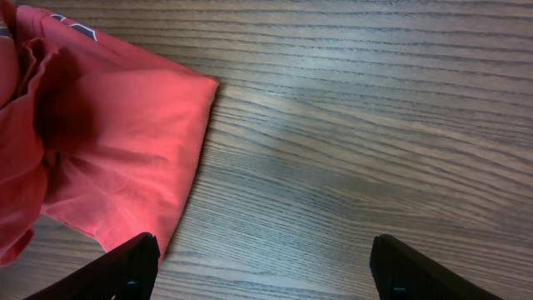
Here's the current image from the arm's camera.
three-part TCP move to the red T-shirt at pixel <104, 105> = left 0.141 meters, up 0.008 meters, forward 0.158 meters
